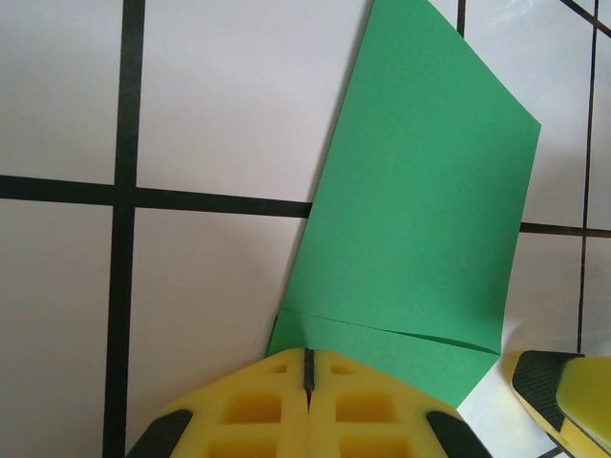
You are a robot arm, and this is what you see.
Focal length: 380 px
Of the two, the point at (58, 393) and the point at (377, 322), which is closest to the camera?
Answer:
The point at (58, 393).
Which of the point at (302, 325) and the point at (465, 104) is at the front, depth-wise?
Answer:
The point at (302, 325).
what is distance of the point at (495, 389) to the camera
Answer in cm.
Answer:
~14.3 cm.
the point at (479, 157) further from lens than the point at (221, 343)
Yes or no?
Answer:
Yes.
